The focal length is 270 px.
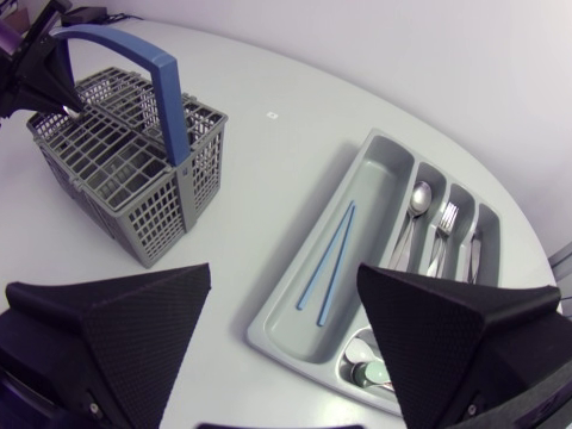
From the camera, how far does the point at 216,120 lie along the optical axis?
252mm

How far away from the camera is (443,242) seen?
1.209 ft

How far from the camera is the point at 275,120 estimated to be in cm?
45.2

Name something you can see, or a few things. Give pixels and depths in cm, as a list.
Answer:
- spoon (421, 196): 38.9 cm
- blue handle (160, 82): 14.5 cm
- fork (448, 221): 38.5 cm

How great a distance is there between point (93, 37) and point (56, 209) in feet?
0.821

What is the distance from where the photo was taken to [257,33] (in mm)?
608

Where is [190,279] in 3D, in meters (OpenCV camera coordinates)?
(-0.031, 0.021, 0.083)

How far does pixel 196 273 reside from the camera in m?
0.087

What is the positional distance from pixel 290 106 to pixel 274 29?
0.291 meters

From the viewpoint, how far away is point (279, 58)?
23.59 inches

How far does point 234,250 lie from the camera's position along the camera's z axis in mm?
306

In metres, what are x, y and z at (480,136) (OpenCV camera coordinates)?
(0.498, -0.192, 0.540)

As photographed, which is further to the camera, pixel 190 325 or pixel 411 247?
pixel 411 247

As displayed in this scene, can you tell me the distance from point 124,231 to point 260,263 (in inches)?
6.12

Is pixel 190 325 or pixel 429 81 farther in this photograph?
pixel 429 81

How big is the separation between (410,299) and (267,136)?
0.390 metres

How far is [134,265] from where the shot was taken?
26.7 cm

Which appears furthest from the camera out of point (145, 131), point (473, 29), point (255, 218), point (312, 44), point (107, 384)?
point (312, 44)
